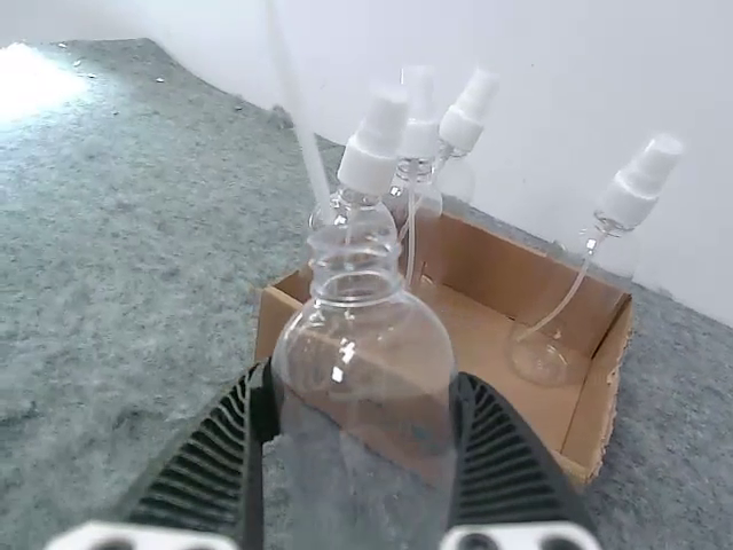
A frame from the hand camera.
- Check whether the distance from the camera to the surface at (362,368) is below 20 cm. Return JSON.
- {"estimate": true}
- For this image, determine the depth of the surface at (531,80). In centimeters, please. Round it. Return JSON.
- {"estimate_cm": 47}
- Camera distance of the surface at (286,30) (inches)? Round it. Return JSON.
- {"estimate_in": 23}
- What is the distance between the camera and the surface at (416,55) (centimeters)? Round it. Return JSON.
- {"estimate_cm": 53}
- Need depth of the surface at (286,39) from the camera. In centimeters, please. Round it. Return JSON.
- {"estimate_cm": 59}
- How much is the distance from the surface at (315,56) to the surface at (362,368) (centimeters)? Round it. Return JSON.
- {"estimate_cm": 54}
